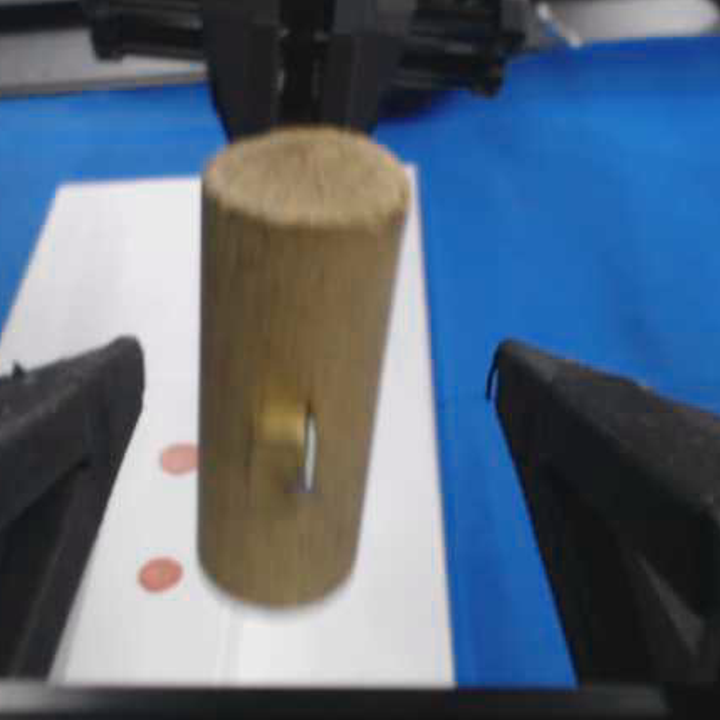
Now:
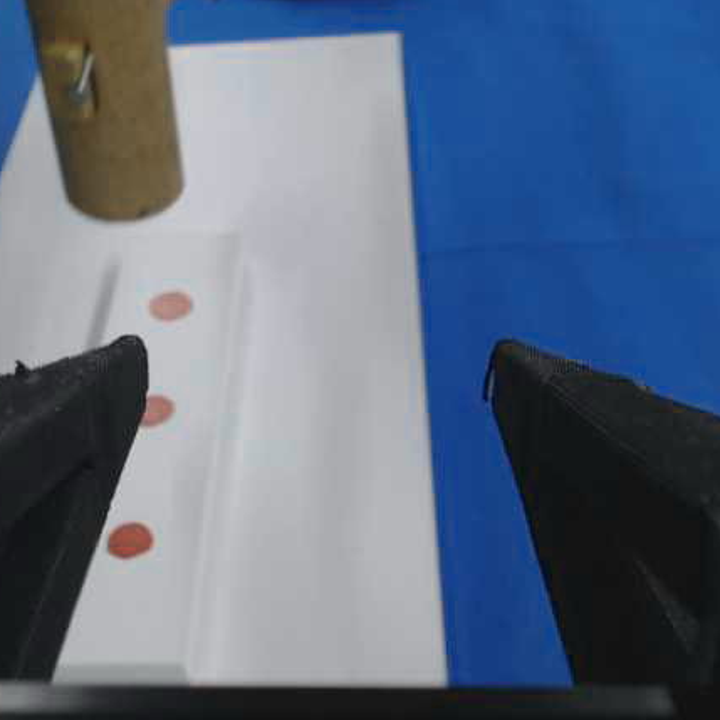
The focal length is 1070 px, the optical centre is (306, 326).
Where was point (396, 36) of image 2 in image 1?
[412, 167]
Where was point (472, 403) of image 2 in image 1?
[495, 561]
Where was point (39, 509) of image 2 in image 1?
on the gripper
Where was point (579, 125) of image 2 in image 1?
[598, 259]
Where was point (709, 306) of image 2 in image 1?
out of view
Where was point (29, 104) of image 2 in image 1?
[41, 237]
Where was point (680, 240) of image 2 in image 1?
[707, 382]
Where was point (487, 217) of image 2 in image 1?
hidden
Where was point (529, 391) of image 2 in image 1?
on the gripper
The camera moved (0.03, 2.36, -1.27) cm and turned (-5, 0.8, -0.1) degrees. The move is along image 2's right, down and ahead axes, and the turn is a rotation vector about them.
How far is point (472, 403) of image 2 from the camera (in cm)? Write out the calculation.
Match in image 1: (495, 561)
Lens distortion: small
Corrected for the turn = (495, 561) rotated by (5, -0.8, 0.1) degrees = (477, 465)
Parallax in y = 465 - 403 = 62 px
Pixels from centre = 465 - 326 = 139 px
Depth = (focal length · move down - pixels from centre · move ahead) / parallax = (1070 · 2.36 - 139 · (-1.27)) / 62 = (2525.2 - (-176.53)) / 62 = 2701.73 / 62 = 43.6 cm
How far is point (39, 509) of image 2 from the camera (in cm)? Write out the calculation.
Match in image 1: it moves with the camera, so can't triangulate
Depth ≈ 13.9 cm
